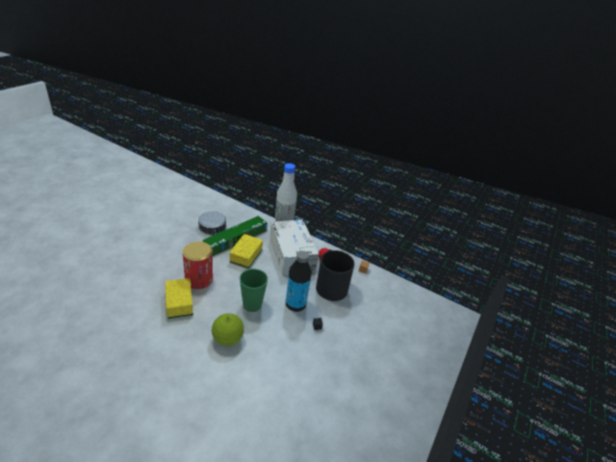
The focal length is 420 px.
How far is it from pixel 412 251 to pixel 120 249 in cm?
181.3

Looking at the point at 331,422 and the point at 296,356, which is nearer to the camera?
the point at 331,422

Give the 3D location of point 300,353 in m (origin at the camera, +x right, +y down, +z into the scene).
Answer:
(-0.017, 0.289, 1.000)

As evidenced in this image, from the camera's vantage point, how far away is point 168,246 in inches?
48.94

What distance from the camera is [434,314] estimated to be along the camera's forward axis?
115.0 centimetres

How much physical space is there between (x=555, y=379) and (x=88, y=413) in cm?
196.1

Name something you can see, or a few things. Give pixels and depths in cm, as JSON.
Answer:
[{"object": "bottle", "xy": [286, 196], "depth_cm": 126.6}, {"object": "box", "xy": [291, 243], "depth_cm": 121.3}, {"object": "can", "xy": [198, 264], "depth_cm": 106.5}]

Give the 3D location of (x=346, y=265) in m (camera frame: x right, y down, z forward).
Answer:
(0.105, 0.094, 1.167)

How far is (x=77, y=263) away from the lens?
1.15 metres

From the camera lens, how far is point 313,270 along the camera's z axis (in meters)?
1.23

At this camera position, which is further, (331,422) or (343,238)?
(343,238)

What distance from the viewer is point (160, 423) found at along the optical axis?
0.83 m

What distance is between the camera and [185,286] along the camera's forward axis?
1.07m

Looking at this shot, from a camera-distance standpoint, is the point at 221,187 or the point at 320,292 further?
the point at 221,187

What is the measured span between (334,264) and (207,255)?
34.7 cm

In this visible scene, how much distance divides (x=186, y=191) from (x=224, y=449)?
0.92 meters

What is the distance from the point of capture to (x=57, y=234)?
1.23 metres

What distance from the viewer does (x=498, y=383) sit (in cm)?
190.3
